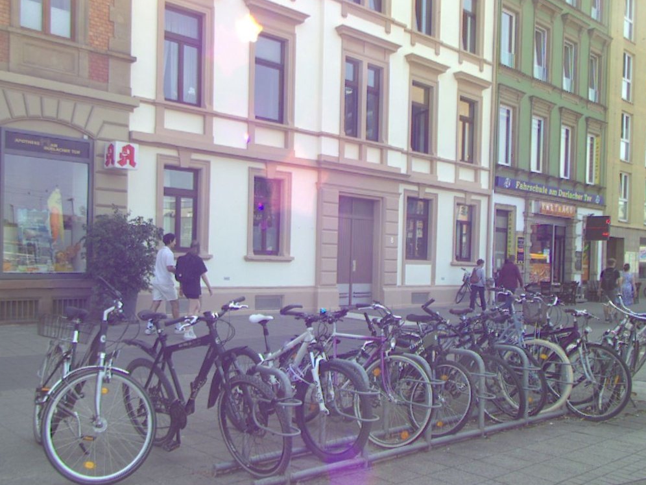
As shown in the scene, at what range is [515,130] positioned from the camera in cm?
2485

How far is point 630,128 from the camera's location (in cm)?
3193

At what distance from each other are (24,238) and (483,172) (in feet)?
52.0

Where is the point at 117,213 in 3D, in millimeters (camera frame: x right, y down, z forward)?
(-3920, -533, 12047)

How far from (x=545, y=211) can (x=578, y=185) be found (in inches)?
100

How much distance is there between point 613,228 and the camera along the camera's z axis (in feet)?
98.8

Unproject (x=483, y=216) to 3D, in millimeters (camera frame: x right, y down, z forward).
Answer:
(5520, -853, 22986)

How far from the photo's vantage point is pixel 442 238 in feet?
70.2

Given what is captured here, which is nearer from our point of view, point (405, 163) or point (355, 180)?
point (355, 180)

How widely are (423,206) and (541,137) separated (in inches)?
328

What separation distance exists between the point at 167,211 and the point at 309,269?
428 centimetres

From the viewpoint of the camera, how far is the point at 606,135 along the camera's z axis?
97.7ft

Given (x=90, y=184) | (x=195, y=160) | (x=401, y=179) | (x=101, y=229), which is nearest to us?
(x=101, y=229)

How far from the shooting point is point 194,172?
1501cm

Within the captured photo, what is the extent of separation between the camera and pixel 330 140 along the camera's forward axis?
57.6 ft

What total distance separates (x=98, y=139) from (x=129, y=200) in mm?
1415

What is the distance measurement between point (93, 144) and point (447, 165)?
12.3 metres

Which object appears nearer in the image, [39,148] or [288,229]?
[39,148]

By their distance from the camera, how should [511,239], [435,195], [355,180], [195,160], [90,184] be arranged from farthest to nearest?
[511,239] > [435,195] > [355,180] > [195,160] > [90,184]

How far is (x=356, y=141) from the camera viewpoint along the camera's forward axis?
60.4ft

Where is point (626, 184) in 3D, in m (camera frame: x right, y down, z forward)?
(14.02, -2.55, 31.32)

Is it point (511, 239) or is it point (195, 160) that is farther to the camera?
point (511, 239)

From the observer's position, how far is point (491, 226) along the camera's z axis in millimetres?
23252
